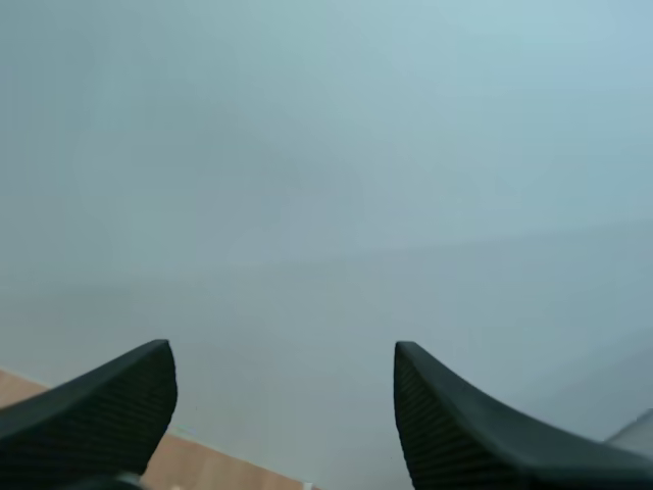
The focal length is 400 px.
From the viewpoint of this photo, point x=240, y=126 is 31 cm away.
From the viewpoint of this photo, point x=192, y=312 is 41 cm away.
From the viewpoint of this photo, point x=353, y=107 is 30 cm away.
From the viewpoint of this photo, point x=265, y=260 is 38 cm away.
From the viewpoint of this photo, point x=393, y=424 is 47 cm away.
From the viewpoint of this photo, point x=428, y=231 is 34 cm away.
